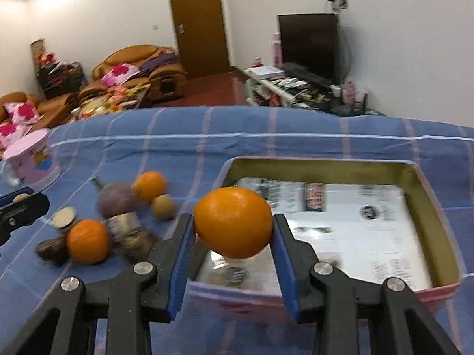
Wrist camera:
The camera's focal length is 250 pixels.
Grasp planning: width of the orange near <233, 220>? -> In reality, the orange near <233, 220> is 1.4 in wide.
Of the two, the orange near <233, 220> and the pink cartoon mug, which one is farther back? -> Between the orange near <233, 220> and the pink cartoon mug, the greater distance from the camera belongs to the pink cartoon mug.
